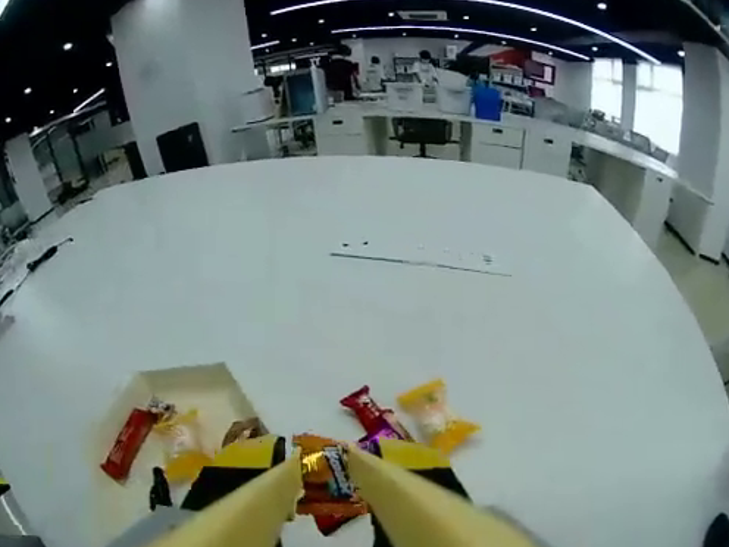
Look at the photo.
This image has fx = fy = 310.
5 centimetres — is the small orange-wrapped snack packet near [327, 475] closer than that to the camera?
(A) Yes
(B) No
B
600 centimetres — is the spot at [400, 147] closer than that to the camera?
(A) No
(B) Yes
B
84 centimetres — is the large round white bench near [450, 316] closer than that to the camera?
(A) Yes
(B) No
A
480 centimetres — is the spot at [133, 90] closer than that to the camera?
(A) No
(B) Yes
B
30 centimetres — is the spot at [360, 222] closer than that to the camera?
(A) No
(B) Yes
A
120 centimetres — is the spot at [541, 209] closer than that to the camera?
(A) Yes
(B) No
A
